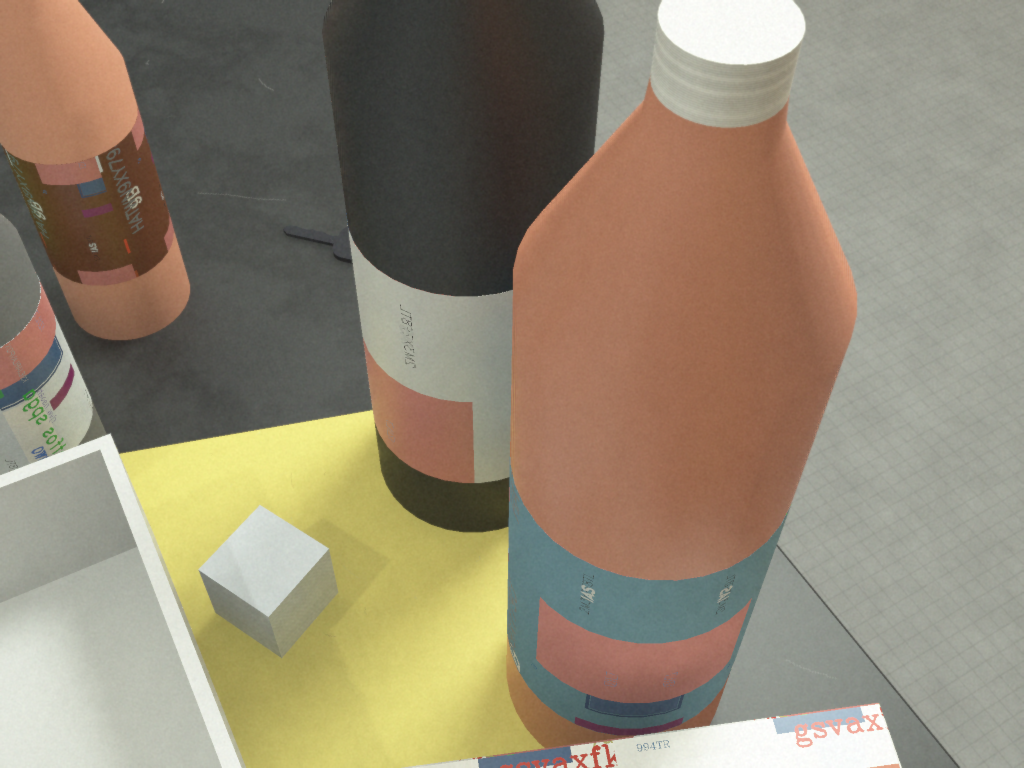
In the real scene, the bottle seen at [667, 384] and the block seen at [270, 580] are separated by 248mm, point to point.
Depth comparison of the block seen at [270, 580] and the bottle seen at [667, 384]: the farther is the block.
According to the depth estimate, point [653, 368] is 276mm from the camera.
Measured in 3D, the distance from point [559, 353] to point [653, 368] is 24mm.
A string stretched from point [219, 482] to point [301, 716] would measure 121mm.
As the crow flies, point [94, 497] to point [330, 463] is 110mm.
